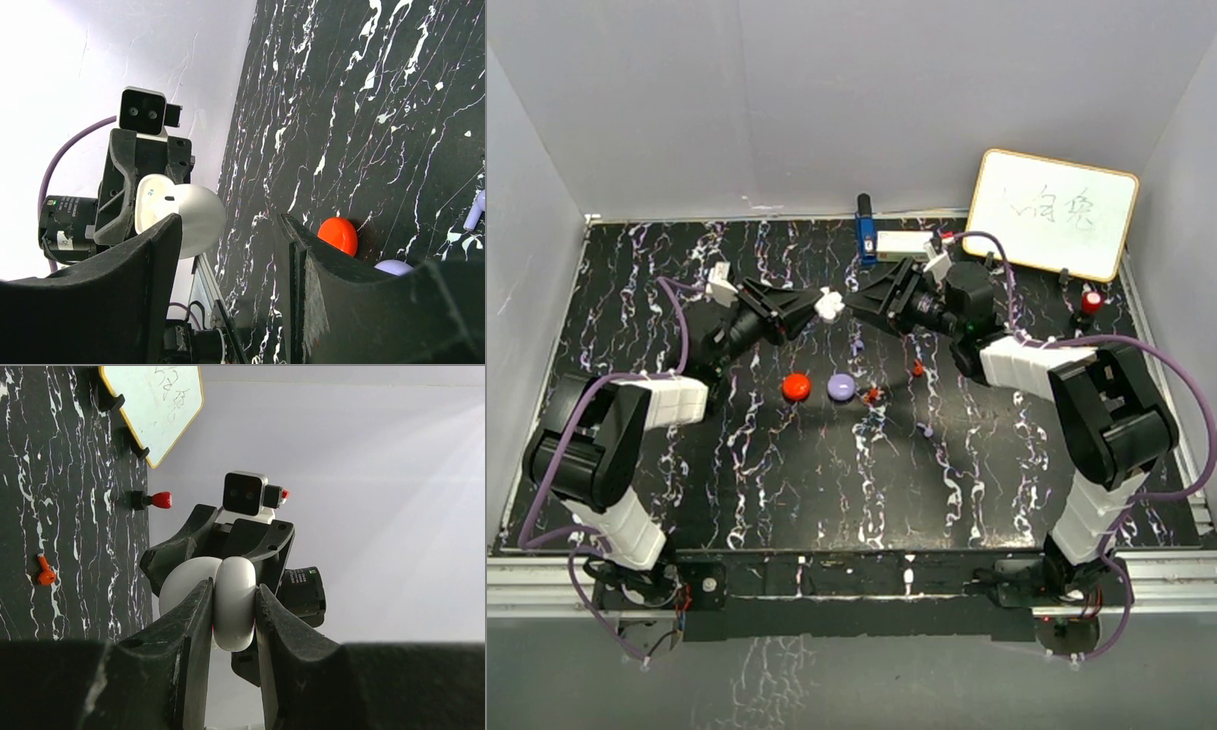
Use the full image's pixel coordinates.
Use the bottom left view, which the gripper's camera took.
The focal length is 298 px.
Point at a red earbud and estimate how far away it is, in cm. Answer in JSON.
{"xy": [46, 571], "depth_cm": 30.8}
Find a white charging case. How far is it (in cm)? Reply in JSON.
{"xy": [227, 601], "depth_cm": 13.5}
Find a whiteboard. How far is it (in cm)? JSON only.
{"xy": [159, 400], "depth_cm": 55.0}
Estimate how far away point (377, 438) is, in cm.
76.2
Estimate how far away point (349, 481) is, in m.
0.77
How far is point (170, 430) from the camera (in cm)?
64.5
